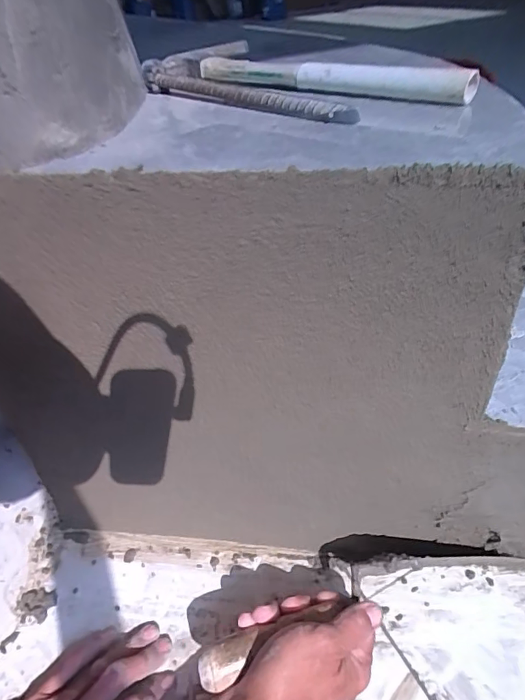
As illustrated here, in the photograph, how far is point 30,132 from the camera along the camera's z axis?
256 millimetres

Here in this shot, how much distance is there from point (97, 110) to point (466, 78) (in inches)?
9.18

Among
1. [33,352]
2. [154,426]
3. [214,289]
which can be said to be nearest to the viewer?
[214,289]

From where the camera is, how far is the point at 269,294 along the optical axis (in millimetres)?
270

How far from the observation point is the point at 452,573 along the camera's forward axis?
43.2cm

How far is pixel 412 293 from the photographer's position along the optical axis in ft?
0.826

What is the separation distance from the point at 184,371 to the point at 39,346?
110 mm

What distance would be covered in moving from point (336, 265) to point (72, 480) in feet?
1.137

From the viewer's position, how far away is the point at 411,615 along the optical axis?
40.9cm

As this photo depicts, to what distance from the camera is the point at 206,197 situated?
0.240m

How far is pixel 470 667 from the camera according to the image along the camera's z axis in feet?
1.234

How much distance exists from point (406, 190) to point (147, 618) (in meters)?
0.430

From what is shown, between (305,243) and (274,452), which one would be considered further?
(274,452)

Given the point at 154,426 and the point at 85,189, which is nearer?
the point at 85,189

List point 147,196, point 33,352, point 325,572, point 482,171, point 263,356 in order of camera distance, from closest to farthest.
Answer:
1. point 482,171
2. point 147,196
3. point 263,356
4. point 33,352
5. point 325,572

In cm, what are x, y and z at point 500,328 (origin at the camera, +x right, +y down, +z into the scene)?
(13.7, -1.2, 25.8)

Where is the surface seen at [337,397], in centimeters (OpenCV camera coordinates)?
(5.2, 3.3, 31.3)

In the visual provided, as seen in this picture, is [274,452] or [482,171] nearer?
[482,171]

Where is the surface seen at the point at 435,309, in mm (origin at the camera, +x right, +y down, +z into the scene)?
(99, -23, 256)

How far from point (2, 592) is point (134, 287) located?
37.7 centimetres

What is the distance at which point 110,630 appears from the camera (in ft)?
1.361

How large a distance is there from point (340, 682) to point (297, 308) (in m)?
0.261

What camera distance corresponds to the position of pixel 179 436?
1.223ft
